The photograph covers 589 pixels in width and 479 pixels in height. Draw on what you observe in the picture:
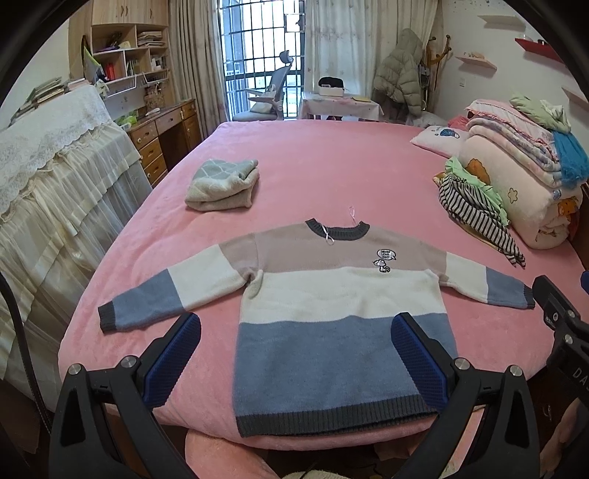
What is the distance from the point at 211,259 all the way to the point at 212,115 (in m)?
2.321

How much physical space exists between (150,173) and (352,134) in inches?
58.76

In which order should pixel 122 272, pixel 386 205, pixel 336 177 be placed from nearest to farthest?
1. pixel 122 272
2. pixel 386 205
3. pixel 336 177

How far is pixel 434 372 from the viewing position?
0.211ft

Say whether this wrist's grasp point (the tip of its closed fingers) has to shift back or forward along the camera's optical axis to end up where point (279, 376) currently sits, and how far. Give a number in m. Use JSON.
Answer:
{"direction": "forward", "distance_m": 0.207}

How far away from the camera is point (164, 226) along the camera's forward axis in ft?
2.020

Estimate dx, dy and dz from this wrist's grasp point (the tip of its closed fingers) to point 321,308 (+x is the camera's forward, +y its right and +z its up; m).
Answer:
(0.306, 0.056, -0.081)

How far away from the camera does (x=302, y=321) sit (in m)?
0.416

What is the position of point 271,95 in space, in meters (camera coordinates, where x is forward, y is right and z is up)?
(1.815, -0.214, 1.488)

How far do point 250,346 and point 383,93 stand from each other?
2420 mm

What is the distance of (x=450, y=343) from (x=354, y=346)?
0.210 metres

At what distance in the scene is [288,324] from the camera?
40.9 centimetres

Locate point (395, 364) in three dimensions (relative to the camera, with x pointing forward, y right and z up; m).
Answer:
(0.341, 0.182, -0.206)

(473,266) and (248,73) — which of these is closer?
(473,266)

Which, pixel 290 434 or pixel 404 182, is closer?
pixel 290 434

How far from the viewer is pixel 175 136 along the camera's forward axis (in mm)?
1876

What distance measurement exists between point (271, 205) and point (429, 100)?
7.992ft

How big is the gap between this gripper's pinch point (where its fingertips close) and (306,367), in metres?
0.274

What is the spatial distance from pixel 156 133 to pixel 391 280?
192.9cm

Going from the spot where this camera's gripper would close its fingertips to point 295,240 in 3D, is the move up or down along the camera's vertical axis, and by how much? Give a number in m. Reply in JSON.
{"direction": "up", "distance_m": 0.059}

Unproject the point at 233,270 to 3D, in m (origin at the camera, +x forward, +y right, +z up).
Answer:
(0.485, -0.131, -0.044)

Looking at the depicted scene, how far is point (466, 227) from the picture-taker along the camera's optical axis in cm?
62.9

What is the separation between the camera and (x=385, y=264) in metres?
0.515

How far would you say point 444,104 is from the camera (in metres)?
1.679

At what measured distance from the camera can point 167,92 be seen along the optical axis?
1.811m

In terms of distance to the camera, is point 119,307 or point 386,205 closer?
point 119,307

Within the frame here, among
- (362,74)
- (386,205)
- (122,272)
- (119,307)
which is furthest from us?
(362,74)
